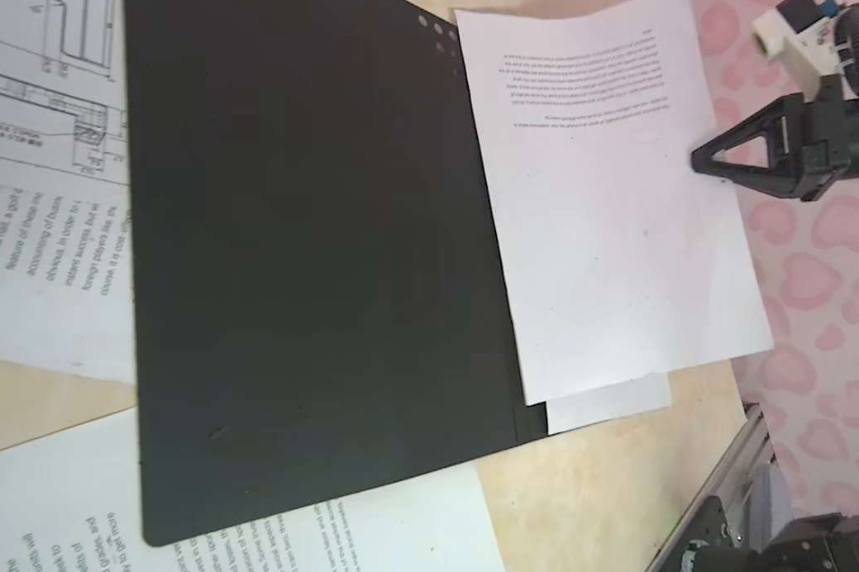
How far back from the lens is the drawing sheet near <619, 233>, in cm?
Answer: 45.7 centimeters
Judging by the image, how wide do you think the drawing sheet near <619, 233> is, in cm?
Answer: 17.0 centimeters
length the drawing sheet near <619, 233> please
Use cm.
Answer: 29.8 centimeters
